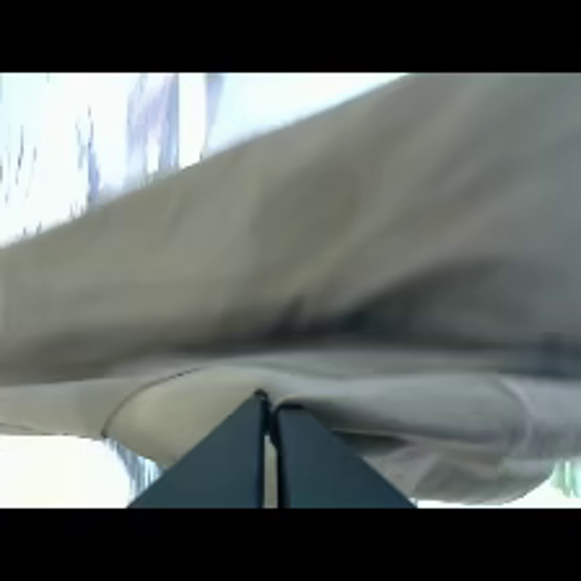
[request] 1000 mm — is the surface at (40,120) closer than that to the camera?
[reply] Yes.
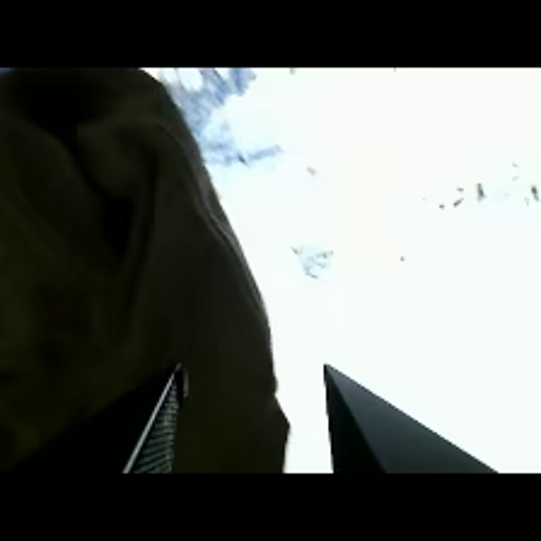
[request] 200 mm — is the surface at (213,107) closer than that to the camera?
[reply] No.
